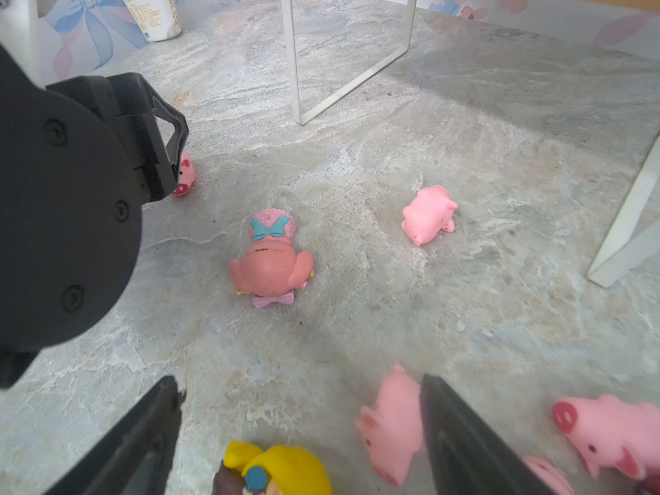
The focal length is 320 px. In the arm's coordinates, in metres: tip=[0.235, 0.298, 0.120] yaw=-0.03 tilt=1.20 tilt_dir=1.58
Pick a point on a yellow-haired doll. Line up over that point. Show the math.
Yellow-haired doll: at (281, 468)
Spot straight below the gripper: (325, 451)
Error right in the image ≈ -0.019 m
Error up in the image ≈ -0.010 m
Image right, in the arm's axes = (cos(yaw), sin(yaw)) = (cos(-0.03), sin(-0.03)) = (1.000, -0.030)
Image up, in the arm's axes = (-sin(yaw), cos(yaw)) = (0.030, 1.000)
Move = error right · image right + error up · image up = -0.019 · (1.000, -0.030) + (-0.010) · (0.030, 1.000) = (-0.019, -0.009) m
New position = tip + move = (0.235, 0.298) + (-0.019, -0.009) = (0.216, 0.289) m
Distance to move = √((-0.019)² + (-0.009)²) = 0.021 m
Lined up before the move (within 0.02 m)? 0.021 ≥ 0.02, so no
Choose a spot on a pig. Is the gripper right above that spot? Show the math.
Pig: at (392, 419)
Spot straight below the gripper: (325, 451)
Error right in the image ≈ 0.035 m
Error up in the image ≈ 0.009 m
Image right, in the arm's axes = (cos(yaw), sin(yaw)) = (cos(-0.03), sin(-0.03)) = (1.000, -0.030)
Image up, in the arm's axes = (-sin(yaw), cos(yaw)) = (0.030, 1.000)
Move = error right · image right + error up · image up = 0.035 · (1.000, -0.030) + 0.009 · (0.030, 1.000) = (0.035, 0.008) m
New position = tip + move = (0.235, 0.298) + (0.035, 0.008) = (0.270, 0.306) m
Distance to move = √(0.035² + 0.008²) = 0.036 m
Lined up (within 0.02 m)? 0.036 ≥ 0.02, so no
